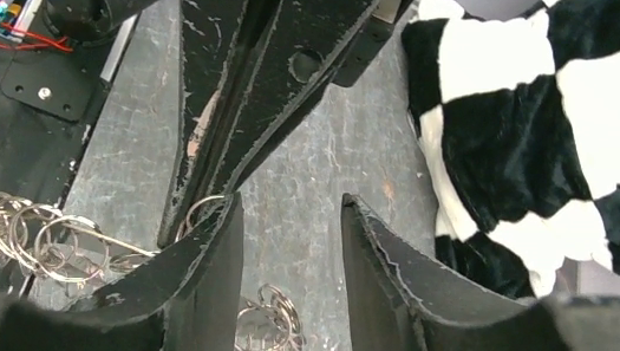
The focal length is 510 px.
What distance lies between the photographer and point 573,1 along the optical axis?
586 millimetres

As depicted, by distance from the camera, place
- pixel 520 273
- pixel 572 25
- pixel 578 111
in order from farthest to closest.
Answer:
pixel 520 273 → pixel 572 25 → pixel 578 111

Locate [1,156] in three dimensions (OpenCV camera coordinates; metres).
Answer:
(-0.253, -0.016, 0.411)

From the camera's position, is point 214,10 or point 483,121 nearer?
point 214,10

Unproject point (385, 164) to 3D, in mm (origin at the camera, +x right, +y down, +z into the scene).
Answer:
(91, -13, 622)

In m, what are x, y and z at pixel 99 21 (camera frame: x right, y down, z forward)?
(-0.155, -0.113, 0.367)

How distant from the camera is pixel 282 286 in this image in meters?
0.526

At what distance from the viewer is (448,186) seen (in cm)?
58.4

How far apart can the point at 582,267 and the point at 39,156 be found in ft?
2.456

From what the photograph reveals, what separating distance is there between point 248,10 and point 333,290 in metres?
0.464

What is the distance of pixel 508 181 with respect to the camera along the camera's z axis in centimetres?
53.7

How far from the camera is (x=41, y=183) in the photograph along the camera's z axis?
42.6cm

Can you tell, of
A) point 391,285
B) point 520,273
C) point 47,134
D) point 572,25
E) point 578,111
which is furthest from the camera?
point 520,273

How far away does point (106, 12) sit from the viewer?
0.352 m

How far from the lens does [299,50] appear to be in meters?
0.125

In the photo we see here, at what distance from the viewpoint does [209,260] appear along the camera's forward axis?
97mm

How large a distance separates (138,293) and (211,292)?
0.011m

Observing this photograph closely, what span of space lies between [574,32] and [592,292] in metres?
0.411

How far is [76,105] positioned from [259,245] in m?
0.218

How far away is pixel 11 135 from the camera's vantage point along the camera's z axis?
418mm

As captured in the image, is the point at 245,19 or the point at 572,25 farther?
the point at 572,25

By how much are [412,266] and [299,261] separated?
453mm
